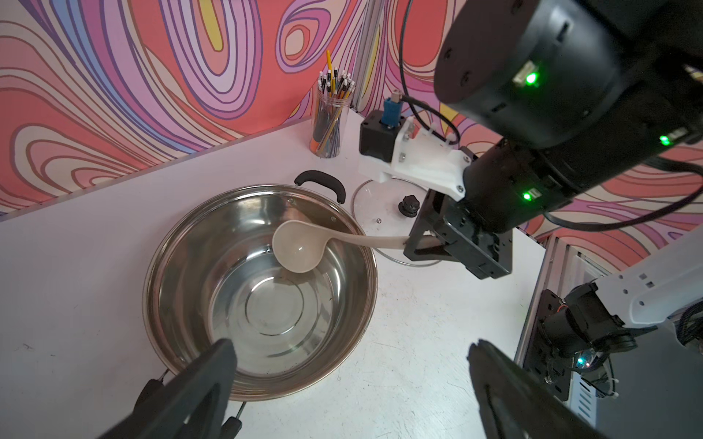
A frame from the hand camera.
In this image, the depth of the steel pot at x=182, y=273 is roughly 0.30 metres.
Relative to the camera, point x=560, y=192 sits at a depth of 0.16 metres.
Between point x=148, y=40 and point x=156, y=128, the one lying at greater depth is point x=156, y=128.
The picture puts point x=160, y=41 at a depth of 0.42 metres.
Between point x=308, y=339 and point x=159, y=213, the nearer to the camera turns out to be point x=308, y=339.
The camera sees point x=254, y=400 at a depth of 0.22 metres.
In the real scene, the steel pot at x=182, y=273 and point x=160, y=41 are separated by 0.38 metres, point to point.
